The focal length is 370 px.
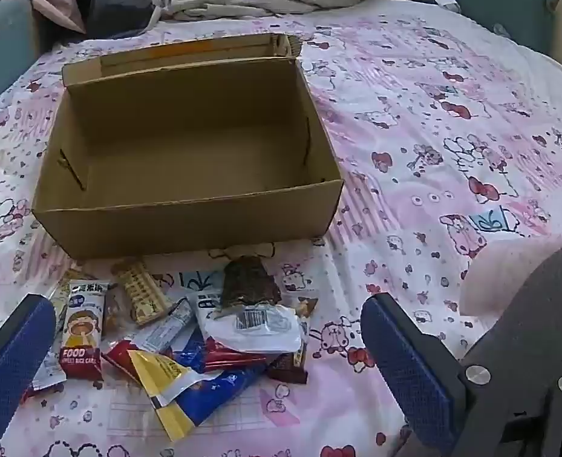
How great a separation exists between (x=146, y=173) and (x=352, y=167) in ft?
0.830

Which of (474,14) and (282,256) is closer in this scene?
(282,256)

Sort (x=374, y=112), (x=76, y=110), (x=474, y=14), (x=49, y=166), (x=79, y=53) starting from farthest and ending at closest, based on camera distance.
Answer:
(x=474, y=14) → (x=79, y=53) → (x=374, y=112) → (x=76, y=110) → (x=49, y=166)

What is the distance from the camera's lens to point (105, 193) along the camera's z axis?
0.408m

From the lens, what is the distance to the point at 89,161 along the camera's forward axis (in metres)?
0.424

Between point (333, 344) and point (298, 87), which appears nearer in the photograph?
point (333, 344)

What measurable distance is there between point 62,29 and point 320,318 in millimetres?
1152

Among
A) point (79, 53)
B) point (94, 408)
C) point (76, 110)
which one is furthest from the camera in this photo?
point (79, 53)

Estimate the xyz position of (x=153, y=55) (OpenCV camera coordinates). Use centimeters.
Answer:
(-19.3, -27.2, 51.6)

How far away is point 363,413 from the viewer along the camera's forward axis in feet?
0.834

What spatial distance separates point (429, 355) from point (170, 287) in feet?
0.977

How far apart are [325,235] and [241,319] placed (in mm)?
151

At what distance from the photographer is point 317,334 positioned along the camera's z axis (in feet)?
1.009

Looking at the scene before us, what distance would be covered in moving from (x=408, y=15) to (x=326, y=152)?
3.066ft

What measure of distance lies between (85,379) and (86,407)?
0.027 metres

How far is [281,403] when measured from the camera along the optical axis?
0.859ft

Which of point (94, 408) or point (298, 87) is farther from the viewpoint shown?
point (298, 87)

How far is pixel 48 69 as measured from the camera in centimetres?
71.6

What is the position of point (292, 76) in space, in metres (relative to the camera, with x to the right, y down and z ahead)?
(0.018, -0.177, 0.415)

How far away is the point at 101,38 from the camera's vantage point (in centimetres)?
87.7

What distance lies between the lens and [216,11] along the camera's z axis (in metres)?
0.950

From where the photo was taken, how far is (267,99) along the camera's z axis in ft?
1.446

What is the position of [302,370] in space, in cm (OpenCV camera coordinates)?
(2.0, 11.0, 27.8)
